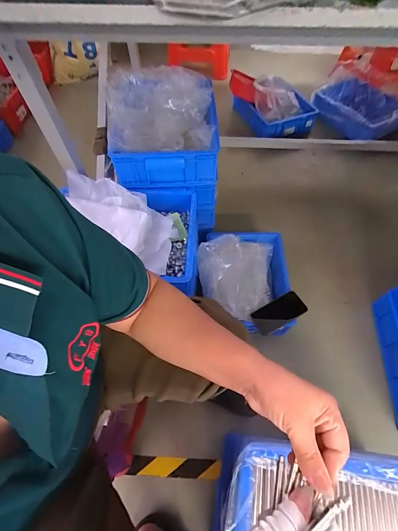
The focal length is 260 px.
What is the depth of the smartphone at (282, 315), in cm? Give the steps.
Edges: (255, 326), (301, 299)
Physical size across the line of sight ≈ 15.8 cm
Size in the image = √((301 - 255)² + (326 - 299)²) = 53 px
Depth = focal length × physical size / size in the image = 260 × 15.8 / 53 = 77.5 cm
